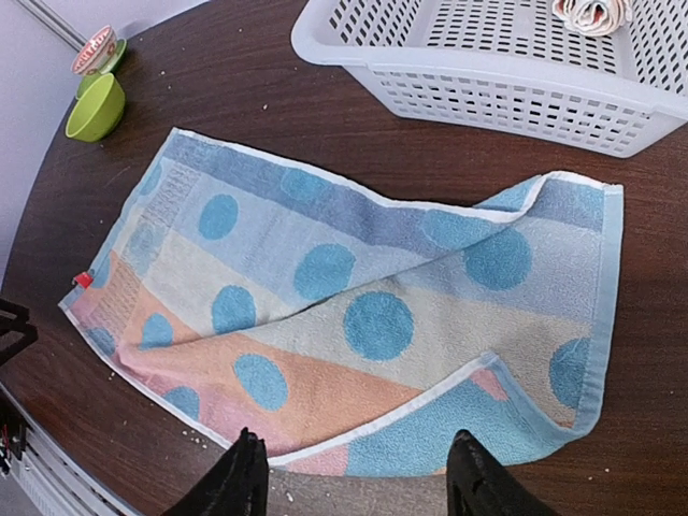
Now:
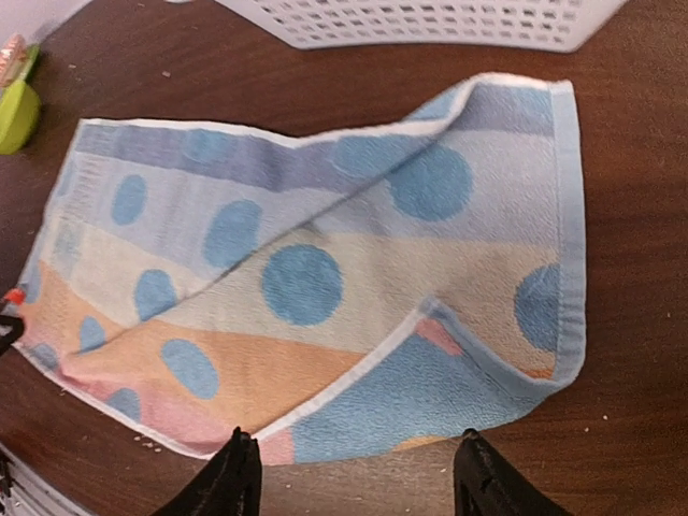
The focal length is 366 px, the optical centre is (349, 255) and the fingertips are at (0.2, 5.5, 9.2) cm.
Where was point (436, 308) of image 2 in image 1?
[494, 361]
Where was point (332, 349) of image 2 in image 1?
[395, 383]
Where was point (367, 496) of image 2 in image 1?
[397, 511]
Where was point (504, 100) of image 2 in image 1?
[566, 195]
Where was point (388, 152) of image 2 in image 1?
[471, 232]
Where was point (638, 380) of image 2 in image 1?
[638, 442]
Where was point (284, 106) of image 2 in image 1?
[377, 166]
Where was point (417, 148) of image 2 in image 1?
[494, 232]
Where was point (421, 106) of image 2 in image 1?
[499, 192]
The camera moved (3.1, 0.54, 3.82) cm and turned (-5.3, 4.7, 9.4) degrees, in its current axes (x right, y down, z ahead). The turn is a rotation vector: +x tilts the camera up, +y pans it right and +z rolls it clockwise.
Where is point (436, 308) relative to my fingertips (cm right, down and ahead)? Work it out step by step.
Same point in image 1: (494, 361)
Lens distortion: too large to triangulate
Estimated depth ≈ 17.7 cm
Right of the camera = (x - centre x) * depth / focal length = (436 - 349) * 17.7 / 366 = 4.2 cm
Down from the camera = (y - centre y) * depth / focal length = (308 - 255) * 17.7 / 366 = 2.6 cm
Offset = (right, down, depth) - fingertips = (4.2, 2.6, 17.7) - (0.2, 5.5, 9.2) = (4.0, -2.9, 8.5) cm
Would closing now pinch that exact spot? no
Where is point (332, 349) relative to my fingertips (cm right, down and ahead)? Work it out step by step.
Same point in image 1: (395, 383)
Lens distortion: too large to triangulate
Estimated depth ≈ 19.0 cm
Right of the camera = (x - centre x) * depth / focal length = (332 - 349) * 19.0 / 366 = -0.9 cm
Down from the camera = (y - centre y) * depth / focal length = (349 - 255) * 19.0 / 366 = 4.9 cm
Offset = (right, down, depth) - fingertips = (-0.9, 4.9, 19.0) - (0.2, 5.5, 9.2) = (-1.1, -0.6, 9.8) cm
Would closing now pinch that exact spot? no
